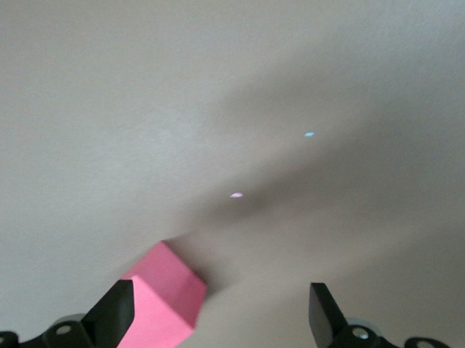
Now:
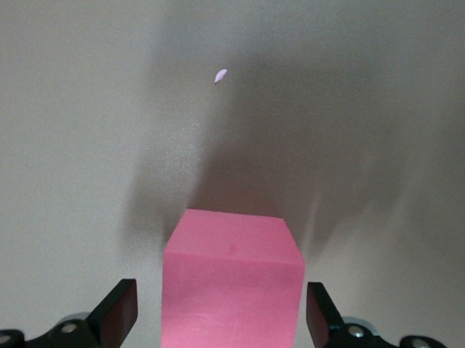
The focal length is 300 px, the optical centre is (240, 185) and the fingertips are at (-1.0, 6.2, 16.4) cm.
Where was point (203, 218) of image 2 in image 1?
[165, 257]
